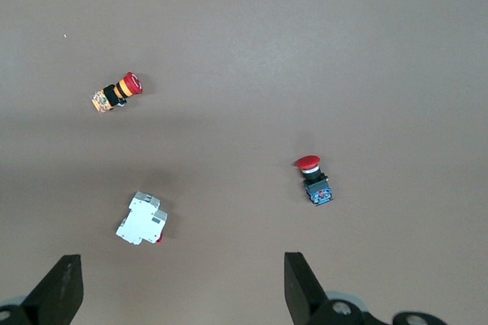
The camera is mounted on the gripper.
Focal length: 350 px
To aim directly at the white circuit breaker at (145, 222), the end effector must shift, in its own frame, down.
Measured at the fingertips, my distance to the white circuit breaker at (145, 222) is 17 inches.
